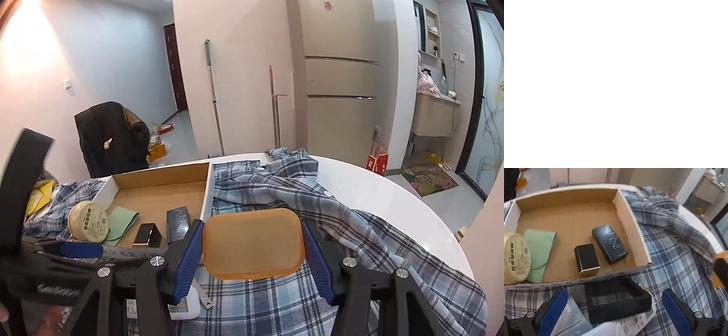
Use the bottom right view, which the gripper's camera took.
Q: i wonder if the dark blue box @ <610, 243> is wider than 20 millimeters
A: Yes.
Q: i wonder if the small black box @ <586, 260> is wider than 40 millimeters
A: No.
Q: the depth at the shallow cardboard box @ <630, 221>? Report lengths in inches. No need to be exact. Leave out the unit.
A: 8
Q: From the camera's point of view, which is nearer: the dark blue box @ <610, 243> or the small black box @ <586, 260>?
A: small black box
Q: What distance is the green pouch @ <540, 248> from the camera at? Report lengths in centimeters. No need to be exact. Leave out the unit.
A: 17
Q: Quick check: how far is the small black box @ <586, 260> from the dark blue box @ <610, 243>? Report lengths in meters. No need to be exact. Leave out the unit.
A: 0.05
